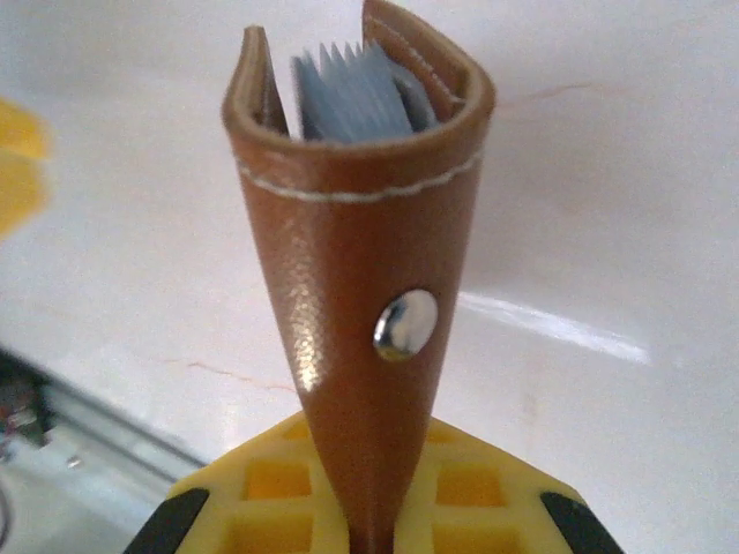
Camera-to-folded card holder at (358,289) range, in mm? Roughly is fine.
Roughly 45 mm
How far is the spot at pixel (684,457) from where the picture was taken, in mm? Roughly is fine.
Roughly 152 mm
How far away does the spot at pixel (174,69) sit from the point where this was shot, in mm? Roughly is fine.
Roughly 179 mm
